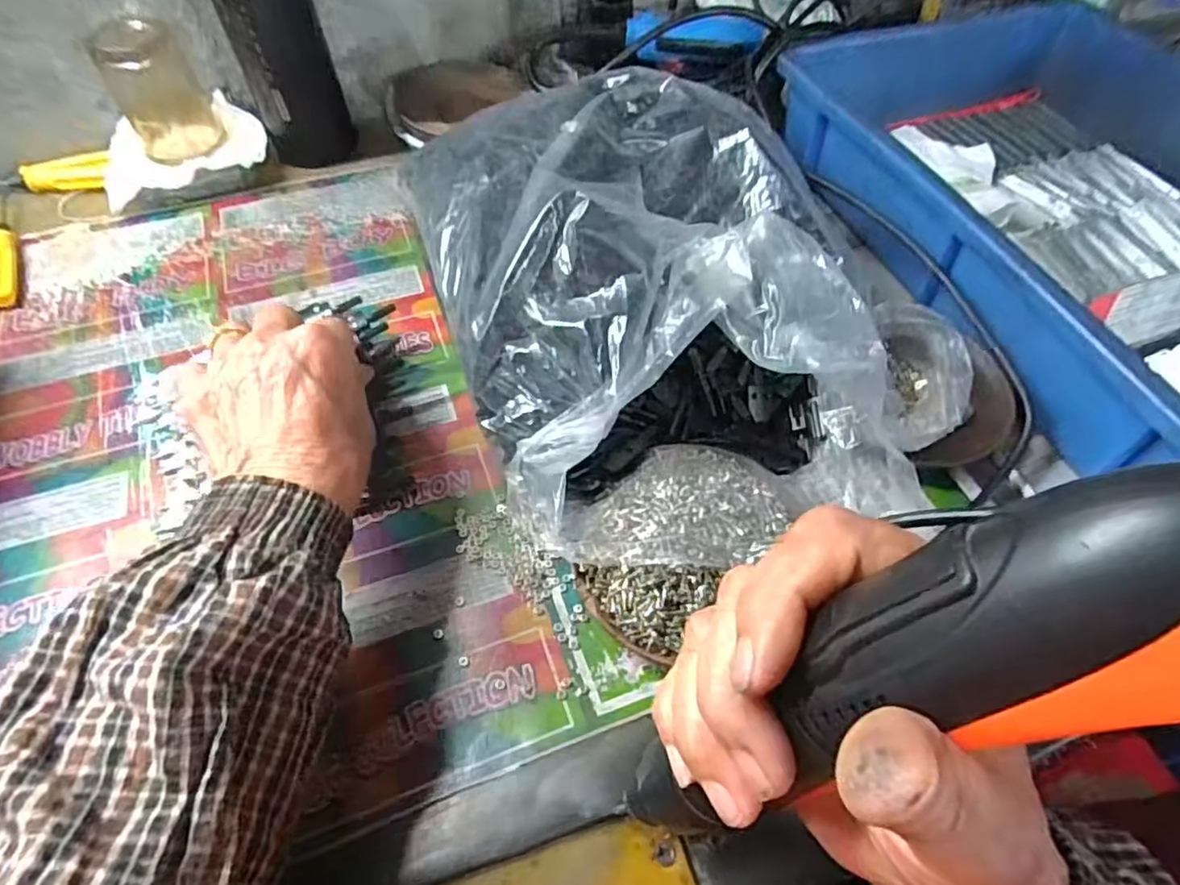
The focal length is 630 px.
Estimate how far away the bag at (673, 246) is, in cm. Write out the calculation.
Opposite edges: (590, 77), (752, 560)
Real size ≈ 28.8 cm
Size in pixels = √((752 - 590)² + (560 - 77)²) = 509 px
Depth = focal length × real size / size in pixels = 630 × 28.8 / 509 = 35.6 cm
